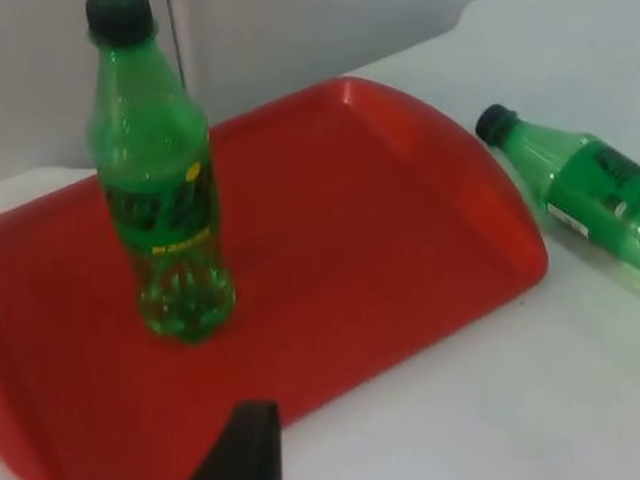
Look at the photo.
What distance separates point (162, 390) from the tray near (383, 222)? about 20.0 cm
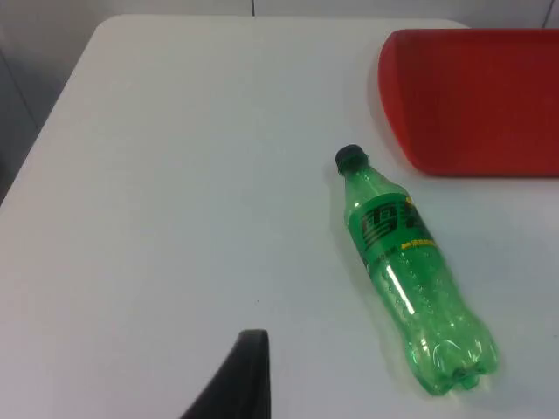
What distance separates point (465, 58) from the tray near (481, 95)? about 7.6 cm
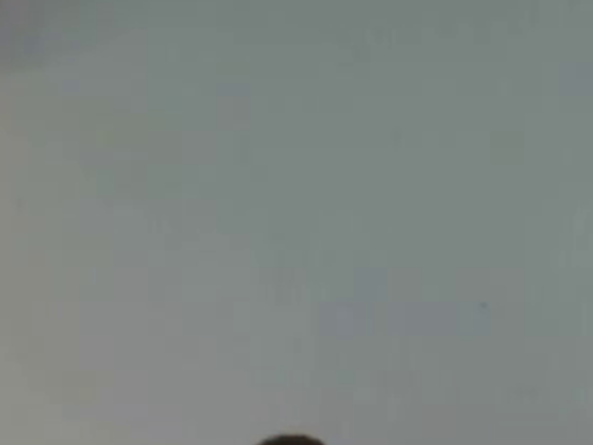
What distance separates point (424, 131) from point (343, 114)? about 3.4 cm
